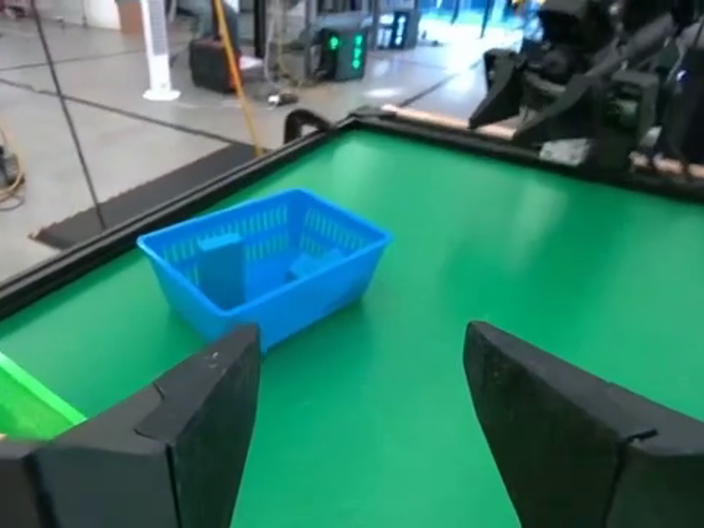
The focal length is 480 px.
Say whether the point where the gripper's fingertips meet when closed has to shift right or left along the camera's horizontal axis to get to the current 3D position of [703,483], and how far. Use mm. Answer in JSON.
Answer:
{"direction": "right", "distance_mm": 34}

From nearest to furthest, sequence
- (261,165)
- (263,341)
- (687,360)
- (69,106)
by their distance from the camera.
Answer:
(263,341) < (687,360) < (261,165) < (69,106)

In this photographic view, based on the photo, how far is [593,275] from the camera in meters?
0.445

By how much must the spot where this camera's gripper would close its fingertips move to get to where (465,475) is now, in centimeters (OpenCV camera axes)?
(5.8, 9.3, 14.7)

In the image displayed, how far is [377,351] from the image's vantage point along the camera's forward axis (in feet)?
1.093

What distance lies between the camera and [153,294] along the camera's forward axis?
0.365 meters

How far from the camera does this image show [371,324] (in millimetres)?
358

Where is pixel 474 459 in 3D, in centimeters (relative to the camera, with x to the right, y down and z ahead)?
(6.7, 10.8, 26.6)

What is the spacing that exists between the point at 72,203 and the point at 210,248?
2319 millimetres

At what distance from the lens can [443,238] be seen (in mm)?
480

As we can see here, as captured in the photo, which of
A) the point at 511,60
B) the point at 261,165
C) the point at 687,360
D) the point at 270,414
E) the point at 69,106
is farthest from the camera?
the point at 69,106

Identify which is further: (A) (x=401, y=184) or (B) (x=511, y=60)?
(A) (x=401, y=184)

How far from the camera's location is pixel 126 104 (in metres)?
3.598

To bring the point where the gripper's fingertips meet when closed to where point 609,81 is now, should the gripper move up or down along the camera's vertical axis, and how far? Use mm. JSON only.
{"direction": "up", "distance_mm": 178}

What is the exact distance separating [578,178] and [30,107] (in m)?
4.023

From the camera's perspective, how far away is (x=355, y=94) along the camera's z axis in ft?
13.857

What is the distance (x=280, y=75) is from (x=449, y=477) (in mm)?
4683

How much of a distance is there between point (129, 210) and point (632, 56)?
7.117 feet

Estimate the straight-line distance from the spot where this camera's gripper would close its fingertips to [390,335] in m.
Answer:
0.244

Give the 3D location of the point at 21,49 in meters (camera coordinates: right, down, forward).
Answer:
(-3.486, -2.269, 4.743)

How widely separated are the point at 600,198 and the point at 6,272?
1.991 meters

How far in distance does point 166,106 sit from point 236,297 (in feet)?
12.411

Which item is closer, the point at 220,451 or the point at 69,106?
the point at 220,451

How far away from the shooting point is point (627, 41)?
457 mm

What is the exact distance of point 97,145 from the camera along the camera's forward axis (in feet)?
9.434

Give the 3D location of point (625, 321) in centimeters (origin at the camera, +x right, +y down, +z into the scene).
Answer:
(21.5, 4.6, 38.8)

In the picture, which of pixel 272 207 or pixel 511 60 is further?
pixel 511 60
